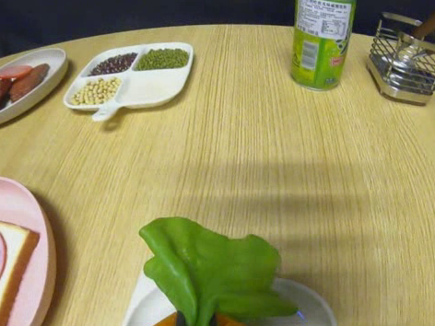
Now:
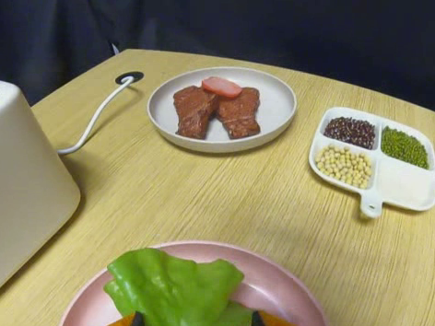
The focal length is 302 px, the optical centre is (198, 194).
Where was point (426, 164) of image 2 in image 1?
[182, 64]
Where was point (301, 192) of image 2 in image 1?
[61, 126]
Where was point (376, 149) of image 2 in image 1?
[129, 70]
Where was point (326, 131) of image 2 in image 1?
[90, 72]
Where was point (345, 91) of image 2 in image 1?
[128, 37]
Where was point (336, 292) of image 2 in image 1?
[80, 192]
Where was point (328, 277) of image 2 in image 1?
[73, 183]
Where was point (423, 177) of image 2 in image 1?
[176, 75]
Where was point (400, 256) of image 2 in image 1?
[144, 147]
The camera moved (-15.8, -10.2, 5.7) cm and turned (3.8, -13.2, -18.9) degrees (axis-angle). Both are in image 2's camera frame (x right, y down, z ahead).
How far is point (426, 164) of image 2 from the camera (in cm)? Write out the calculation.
Same point in image 1: (182, 64)
Lens distortion: too large to triangulate
Estimated depth ~ 28.8 cm
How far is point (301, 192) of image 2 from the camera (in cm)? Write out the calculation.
Same point in image 1: (61, 126)
Lens distortion: too large to triangulate
Estimated depth ~ 29.9 cm
